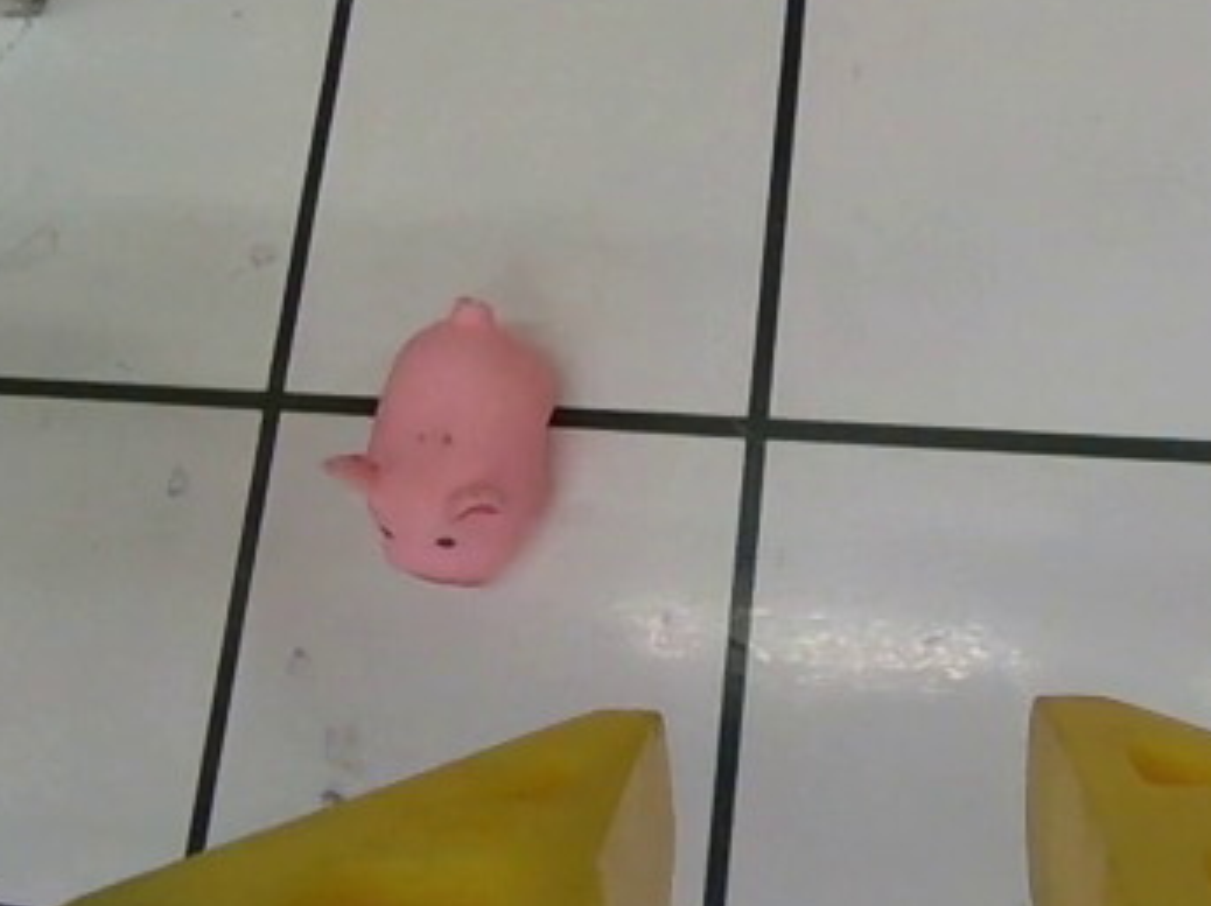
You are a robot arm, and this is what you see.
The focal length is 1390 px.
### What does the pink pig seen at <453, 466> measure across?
~34 millimeters

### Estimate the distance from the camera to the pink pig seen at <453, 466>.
~238 millimeters

